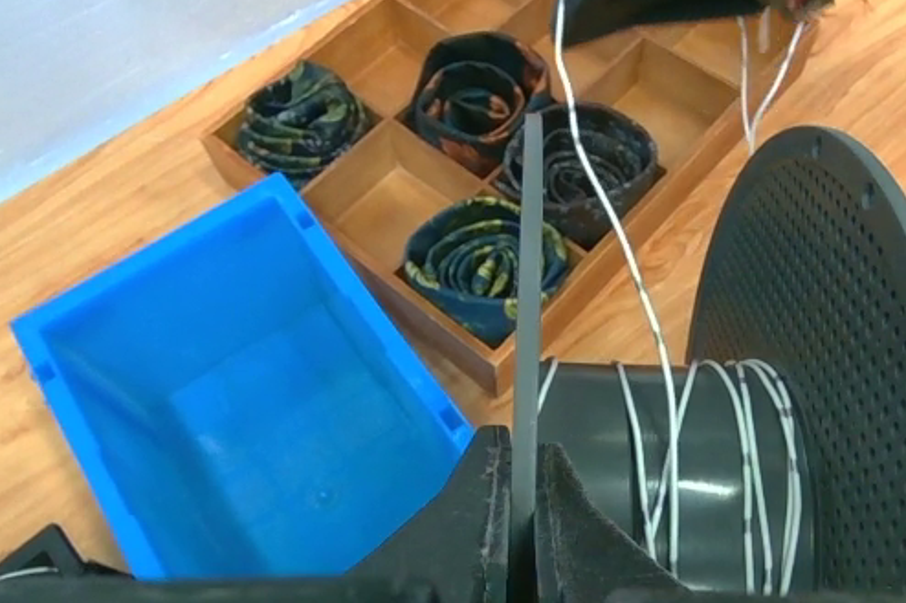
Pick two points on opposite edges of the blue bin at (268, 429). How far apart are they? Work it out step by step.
Real size ≈ 14.9 cm
Opposite edges: (94, 492), (392, 326)
Apparent size = √((392 - 94)² + (492 - 326)²) = 341 px
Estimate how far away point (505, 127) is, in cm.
49.5
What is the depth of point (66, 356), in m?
0.399
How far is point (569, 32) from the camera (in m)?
0.289
